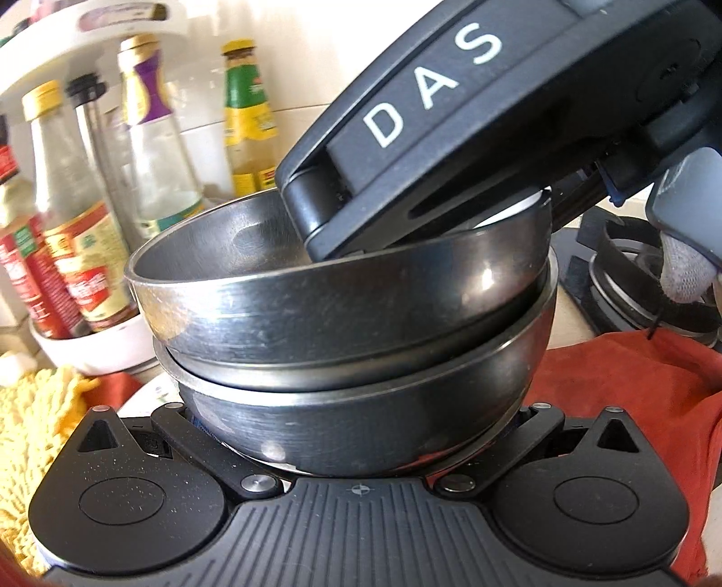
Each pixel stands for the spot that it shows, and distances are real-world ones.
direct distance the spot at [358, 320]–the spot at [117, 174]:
314 millimeters
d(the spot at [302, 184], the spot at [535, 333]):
62 millimeters
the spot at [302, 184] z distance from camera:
73 millimeters
